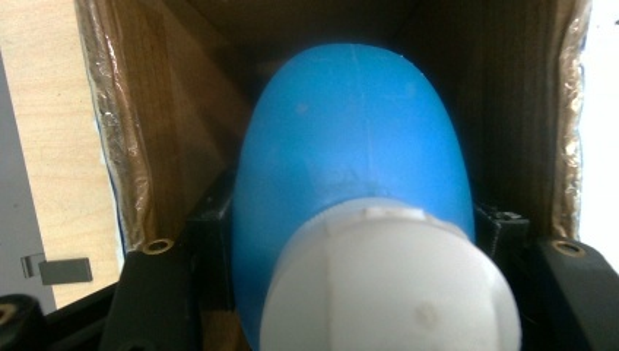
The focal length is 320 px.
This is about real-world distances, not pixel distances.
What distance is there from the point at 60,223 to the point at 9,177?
0.252ft

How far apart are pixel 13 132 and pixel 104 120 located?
303 mm

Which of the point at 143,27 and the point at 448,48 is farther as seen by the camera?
the point at 448,48

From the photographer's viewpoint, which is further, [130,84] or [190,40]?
[190,40]

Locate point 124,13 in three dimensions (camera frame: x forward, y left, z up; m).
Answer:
(0.072, 0.042, 0.037)

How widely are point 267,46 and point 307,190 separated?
11.8 centimetres

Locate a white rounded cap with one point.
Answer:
(391, 281)

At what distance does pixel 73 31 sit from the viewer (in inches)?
9.72

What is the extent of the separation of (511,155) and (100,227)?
0.983 feet

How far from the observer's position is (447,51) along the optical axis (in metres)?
0.111

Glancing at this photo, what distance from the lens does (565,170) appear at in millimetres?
66

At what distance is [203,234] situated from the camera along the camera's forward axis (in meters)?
0.074

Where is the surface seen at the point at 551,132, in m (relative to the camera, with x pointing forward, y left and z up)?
(0.067, -0.051, 0.009)

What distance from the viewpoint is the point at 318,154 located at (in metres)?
0.075

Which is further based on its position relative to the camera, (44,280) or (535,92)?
(44,280)

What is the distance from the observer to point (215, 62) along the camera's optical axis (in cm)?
12.8

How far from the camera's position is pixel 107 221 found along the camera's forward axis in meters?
0.266

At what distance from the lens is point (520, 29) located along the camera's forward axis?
2.86 inches
